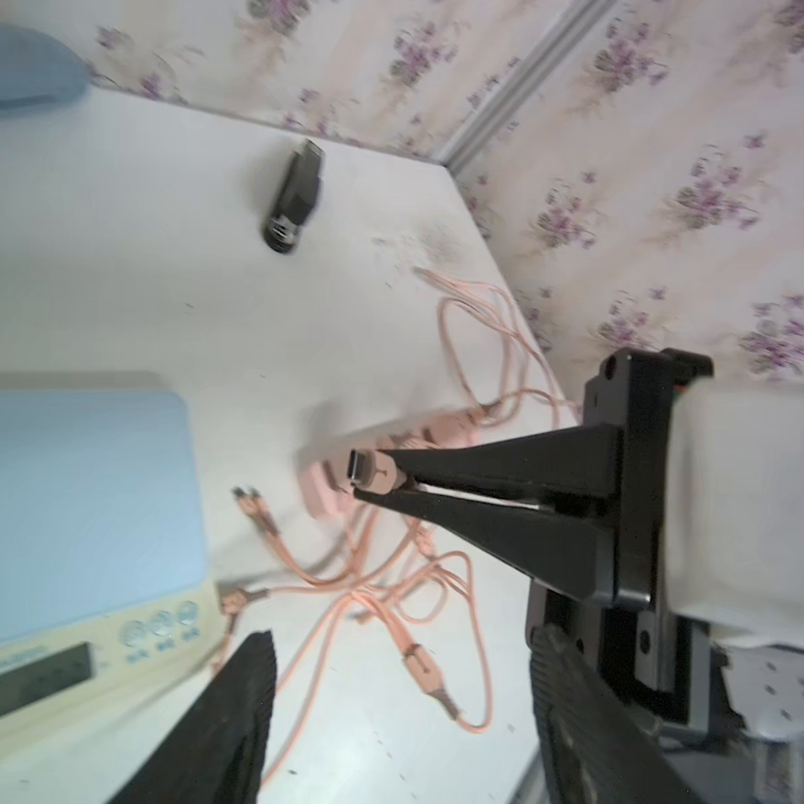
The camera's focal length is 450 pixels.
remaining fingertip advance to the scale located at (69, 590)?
10.8 centimeters
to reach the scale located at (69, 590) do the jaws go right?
nope
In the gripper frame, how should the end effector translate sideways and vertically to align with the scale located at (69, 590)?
left 17.9 centimeters, then down 10.6 centimeters
